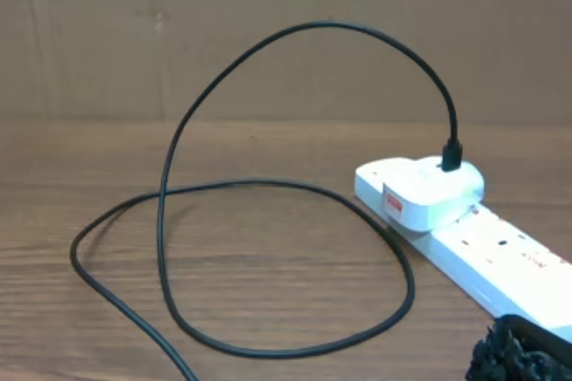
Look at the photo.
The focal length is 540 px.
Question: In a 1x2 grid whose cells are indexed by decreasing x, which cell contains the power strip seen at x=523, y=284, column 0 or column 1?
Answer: column 0

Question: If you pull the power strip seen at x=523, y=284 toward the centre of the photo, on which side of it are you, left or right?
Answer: left

